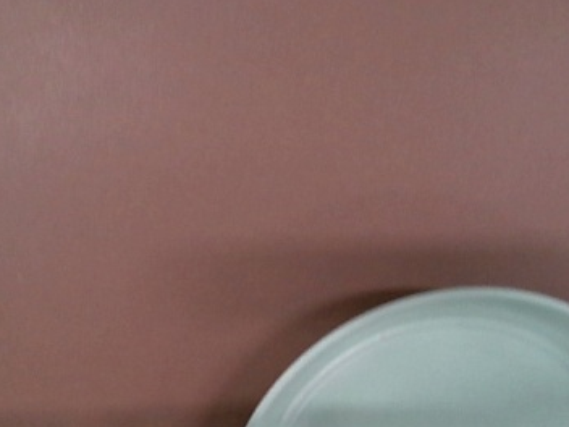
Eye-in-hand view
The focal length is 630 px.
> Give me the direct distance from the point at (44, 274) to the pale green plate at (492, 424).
approximately 202 mm
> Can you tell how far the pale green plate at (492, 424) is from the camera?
approximately 268 mm
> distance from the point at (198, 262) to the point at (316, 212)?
approximately 53 mm
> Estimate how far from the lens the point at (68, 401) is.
approximately 257 mm
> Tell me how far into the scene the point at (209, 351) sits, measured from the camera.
approximately 260 mm
